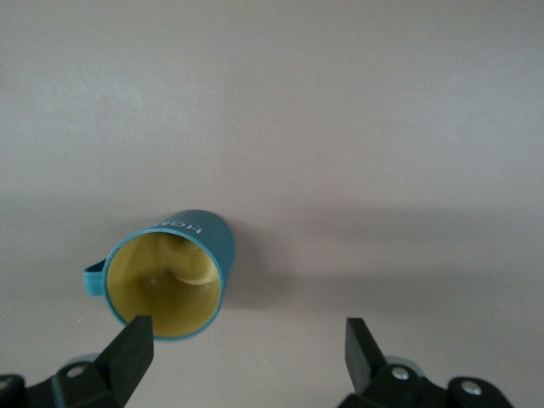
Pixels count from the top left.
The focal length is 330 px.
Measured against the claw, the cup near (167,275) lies left.
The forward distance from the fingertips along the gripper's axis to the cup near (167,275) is 15.1 centimeters.
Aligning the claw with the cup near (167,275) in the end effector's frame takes 9.0 centimeters left and 2.6 centimeters down.
